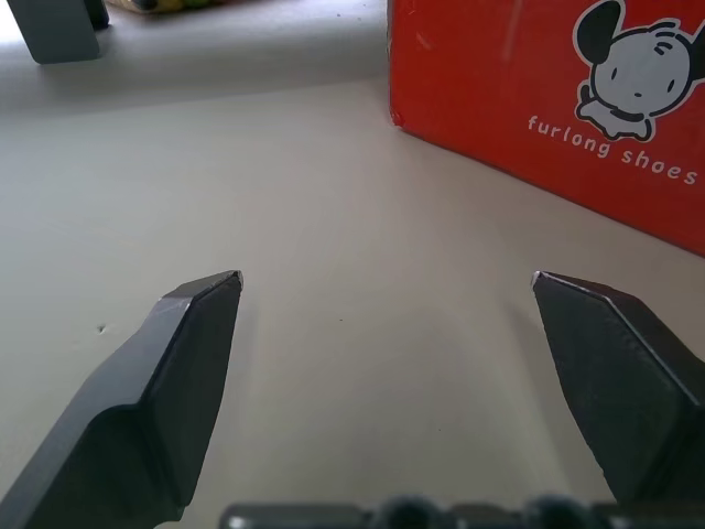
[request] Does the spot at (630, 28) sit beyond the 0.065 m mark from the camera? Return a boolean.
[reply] True
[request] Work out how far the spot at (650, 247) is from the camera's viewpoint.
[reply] About 0.157 m
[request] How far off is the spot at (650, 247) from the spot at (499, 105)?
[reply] About 0.079 m
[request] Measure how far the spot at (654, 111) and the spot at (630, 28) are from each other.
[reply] About 0.028 m
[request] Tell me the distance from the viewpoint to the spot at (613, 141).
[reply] About 0.154 m
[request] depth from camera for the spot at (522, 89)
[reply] About 0.167 m
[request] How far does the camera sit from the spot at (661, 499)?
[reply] About 0.064 m
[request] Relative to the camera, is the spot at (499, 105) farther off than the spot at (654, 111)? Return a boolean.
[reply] True
